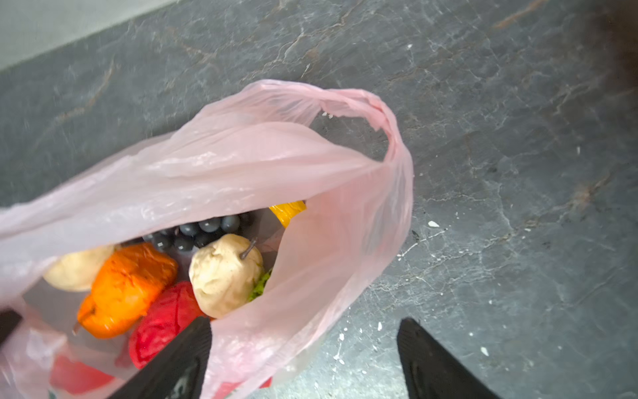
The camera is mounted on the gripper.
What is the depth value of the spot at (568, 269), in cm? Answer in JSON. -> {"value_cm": 18.6}
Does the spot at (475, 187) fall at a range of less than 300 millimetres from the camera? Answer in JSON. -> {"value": true}
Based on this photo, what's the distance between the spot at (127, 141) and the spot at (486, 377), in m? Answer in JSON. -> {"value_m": 0.457}
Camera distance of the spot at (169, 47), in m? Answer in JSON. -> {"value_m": 0.307}
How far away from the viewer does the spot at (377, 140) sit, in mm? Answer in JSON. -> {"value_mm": 233}
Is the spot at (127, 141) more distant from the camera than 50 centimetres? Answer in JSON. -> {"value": false}
